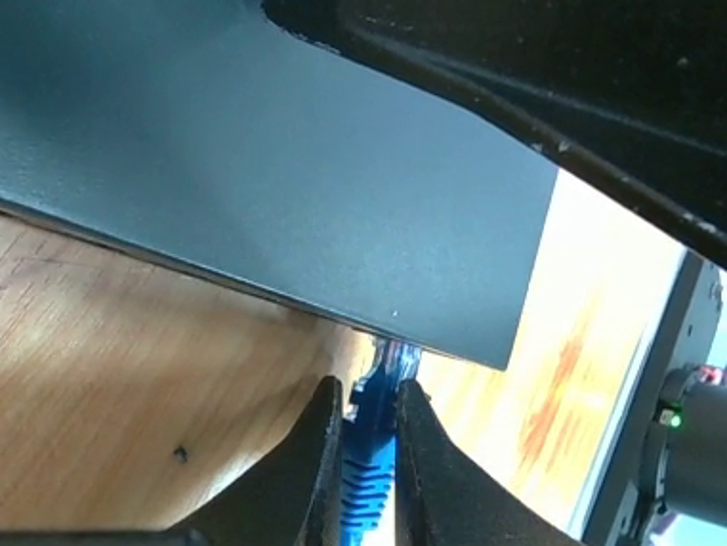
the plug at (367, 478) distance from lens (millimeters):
140
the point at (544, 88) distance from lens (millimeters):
74
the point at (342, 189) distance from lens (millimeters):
110
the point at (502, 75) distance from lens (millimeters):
76
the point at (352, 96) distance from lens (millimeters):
109
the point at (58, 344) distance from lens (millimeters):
105
